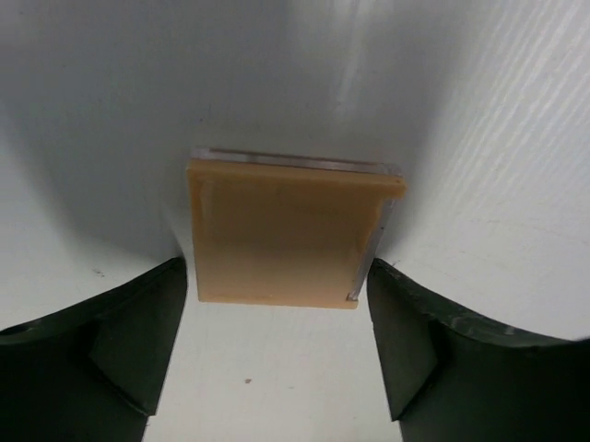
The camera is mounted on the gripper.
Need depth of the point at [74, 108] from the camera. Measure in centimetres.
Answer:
I'd estimate 10.2 cm.
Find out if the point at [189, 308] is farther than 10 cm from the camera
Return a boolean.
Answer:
True
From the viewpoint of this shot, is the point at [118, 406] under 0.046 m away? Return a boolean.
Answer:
False
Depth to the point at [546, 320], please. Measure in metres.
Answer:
The point at [546, 320] sits about 0.181 m away.
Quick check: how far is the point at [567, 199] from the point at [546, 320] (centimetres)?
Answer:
Approximately 8.6 cm.
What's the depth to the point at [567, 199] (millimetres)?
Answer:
It's 127 mm away.
